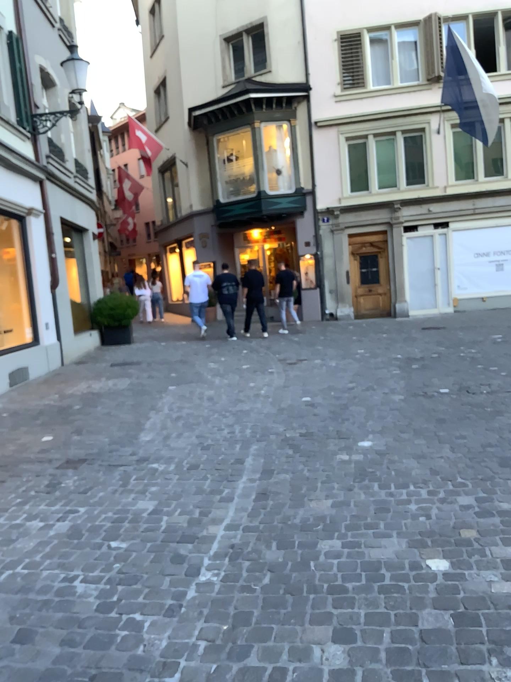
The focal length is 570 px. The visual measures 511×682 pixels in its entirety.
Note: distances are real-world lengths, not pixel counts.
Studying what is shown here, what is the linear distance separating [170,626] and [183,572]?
0.38m

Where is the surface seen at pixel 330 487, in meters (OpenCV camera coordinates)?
(0.44, 0.90, 3.36)

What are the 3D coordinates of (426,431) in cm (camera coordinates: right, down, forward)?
(126, 72, 420)

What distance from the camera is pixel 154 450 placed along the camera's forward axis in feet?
14.5

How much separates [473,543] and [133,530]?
5.52ft

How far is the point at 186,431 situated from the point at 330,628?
300 centimetres

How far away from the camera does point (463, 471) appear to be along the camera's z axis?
3.35m

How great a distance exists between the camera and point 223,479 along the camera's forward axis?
368 cm

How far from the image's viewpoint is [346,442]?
13.8 feet

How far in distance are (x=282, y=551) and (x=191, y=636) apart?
66 cm

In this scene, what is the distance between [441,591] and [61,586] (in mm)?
1603

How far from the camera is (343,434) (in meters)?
4.41

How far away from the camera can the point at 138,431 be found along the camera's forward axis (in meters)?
4.97

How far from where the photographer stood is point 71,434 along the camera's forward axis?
4.98 m

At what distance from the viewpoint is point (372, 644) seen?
193cm

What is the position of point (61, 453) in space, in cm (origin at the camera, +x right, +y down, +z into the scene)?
(-150, 93, 445)

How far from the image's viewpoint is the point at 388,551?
253 centimetres
